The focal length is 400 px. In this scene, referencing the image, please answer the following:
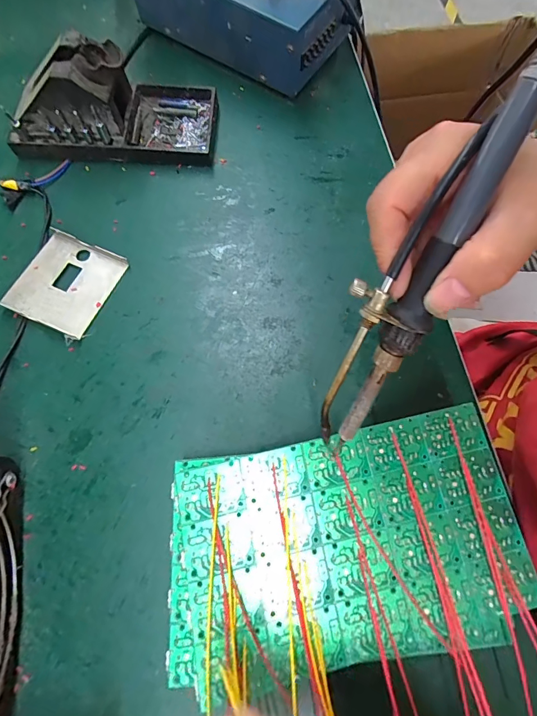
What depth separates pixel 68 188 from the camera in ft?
1.085

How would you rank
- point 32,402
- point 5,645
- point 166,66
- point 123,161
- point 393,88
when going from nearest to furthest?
point 5,645
point 32,402
point 123,161
point 166,66
point 393,88

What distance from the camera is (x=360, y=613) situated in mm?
218

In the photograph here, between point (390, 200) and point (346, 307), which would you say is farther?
point (346, 307)

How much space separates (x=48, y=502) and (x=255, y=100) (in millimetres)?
364

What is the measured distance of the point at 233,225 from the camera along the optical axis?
31.9 cm

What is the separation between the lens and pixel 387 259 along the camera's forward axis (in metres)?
0.164

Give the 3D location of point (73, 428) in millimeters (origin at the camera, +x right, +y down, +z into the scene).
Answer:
(-127, 43, 285)

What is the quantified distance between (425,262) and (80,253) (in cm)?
26.5

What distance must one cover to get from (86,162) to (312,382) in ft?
0.884

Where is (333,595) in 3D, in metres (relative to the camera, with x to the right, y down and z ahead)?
(0.034, 0.118, 0.220)

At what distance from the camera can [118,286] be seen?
0.308m

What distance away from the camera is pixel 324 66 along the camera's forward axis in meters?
0.367

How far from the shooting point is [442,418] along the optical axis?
0.774 ft

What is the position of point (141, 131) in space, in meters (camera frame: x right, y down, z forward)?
(-0.113, -0.203, 0.339)

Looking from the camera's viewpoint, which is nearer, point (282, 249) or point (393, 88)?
point (282, 249)

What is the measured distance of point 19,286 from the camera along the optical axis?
30.3 cm

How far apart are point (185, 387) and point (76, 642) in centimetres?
14.8

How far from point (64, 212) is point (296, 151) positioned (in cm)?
20.3

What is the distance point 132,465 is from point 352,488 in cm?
14.2

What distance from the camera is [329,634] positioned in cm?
21.5

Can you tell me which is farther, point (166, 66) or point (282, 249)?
point (166, 66)

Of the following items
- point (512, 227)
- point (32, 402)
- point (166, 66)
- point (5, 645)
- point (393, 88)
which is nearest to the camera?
point (512, 227)
